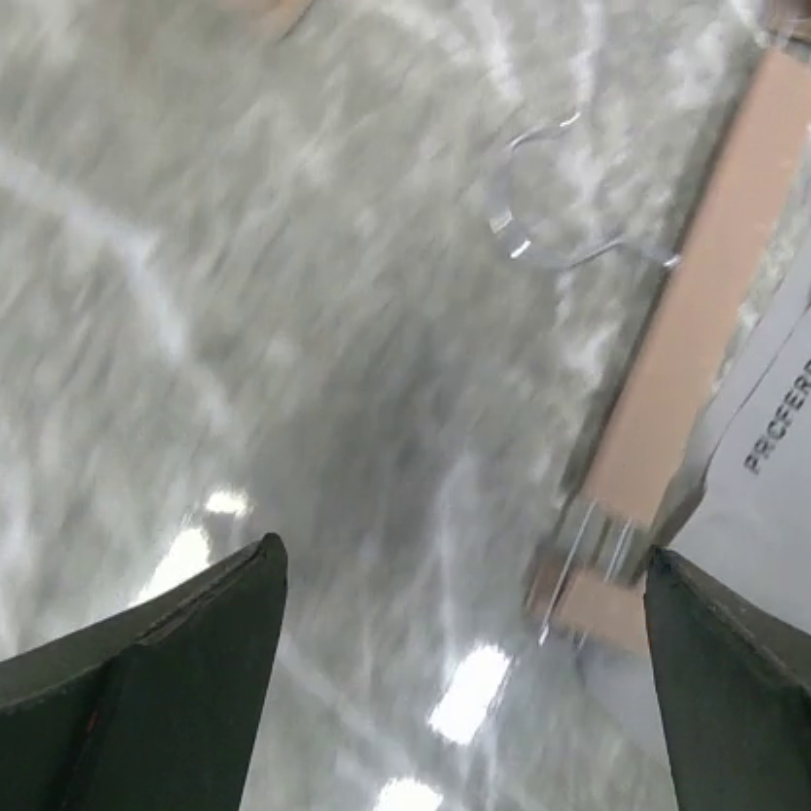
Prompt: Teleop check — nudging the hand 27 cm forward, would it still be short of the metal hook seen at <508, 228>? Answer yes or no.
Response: No

